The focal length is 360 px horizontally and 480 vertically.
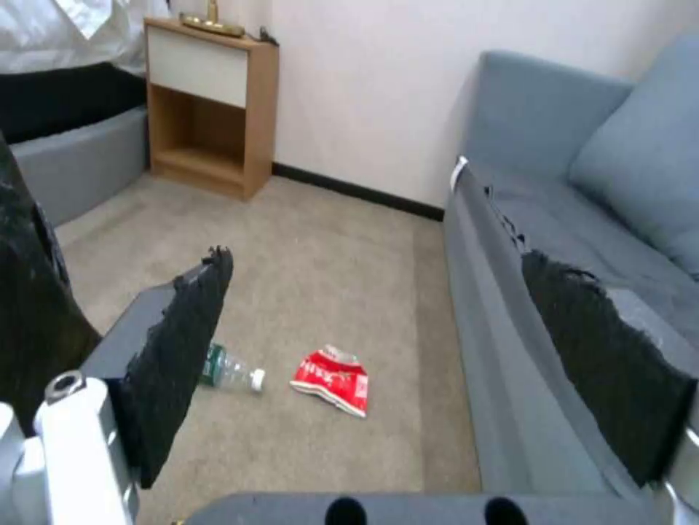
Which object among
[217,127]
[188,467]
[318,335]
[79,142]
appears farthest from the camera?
[217,127]

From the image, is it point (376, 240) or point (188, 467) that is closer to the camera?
point (188, 467)

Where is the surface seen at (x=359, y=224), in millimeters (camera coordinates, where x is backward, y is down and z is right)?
(-1473, -126, 35)

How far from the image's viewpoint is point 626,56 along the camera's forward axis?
1345mm

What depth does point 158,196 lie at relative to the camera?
4.263 feet

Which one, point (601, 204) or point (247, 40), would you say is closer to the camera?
point (601, 204)

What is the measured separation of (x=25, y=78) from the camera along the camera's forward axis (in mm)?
911

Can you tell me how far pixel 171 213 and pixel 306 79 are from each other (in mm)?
722

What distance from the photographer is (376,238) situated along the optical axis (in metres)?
1.413

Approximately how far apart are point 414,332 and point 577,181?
754mm

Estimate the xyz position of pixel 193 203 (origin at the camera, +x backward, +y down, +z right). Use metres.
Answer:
(-1.309, -0.170, -0.583)

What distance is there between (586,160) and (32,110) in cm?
168.1

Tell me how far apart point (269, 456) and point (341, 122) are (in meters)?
1.204

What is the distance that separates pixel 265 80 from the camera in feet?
4.673

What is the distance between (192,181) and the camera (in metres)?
1.416

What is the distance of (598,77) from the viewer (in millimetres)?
1267

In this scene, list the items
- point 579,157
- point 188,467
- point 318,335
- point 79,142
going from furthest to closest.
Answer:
point 579,157 → point 79,142 → point 318,335 → point 188,467

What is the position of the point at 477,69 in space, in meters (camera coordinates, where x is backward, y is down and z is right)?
(-1.443, -0.598, 0.516)

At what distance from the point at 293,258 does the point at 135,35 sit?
813mm

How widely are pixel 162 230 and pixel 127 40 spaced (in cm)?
51.7

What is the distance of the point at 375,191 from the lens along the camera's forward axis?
1662mm

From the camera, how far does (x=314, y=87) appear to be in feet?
5.135

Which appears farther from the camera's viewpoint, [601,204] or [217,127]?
[217,127]
